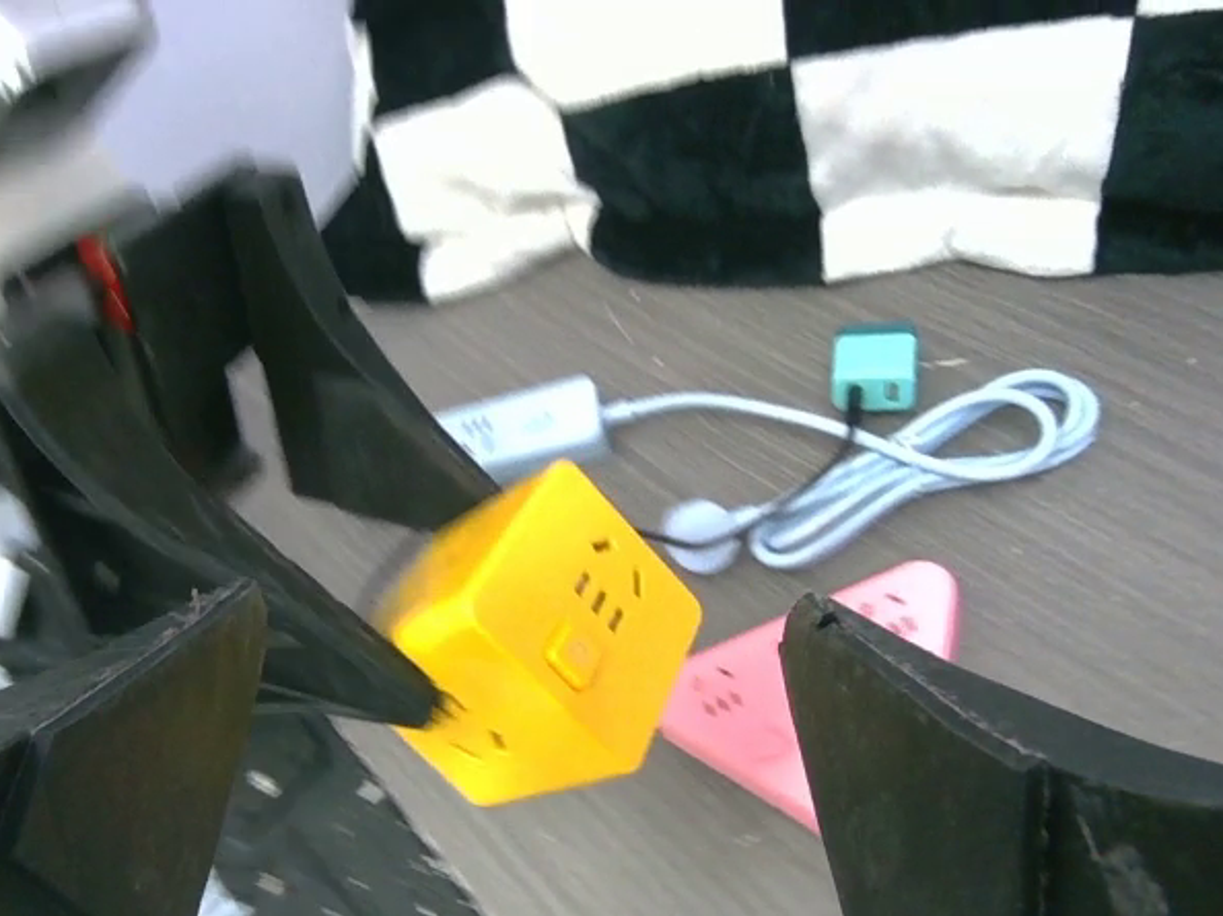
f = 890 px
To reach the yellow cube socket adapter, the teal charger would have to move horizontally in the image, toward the left.
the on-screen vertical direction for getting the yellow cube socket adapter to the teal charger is up
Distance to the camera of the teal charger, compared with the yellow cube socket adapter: farther.
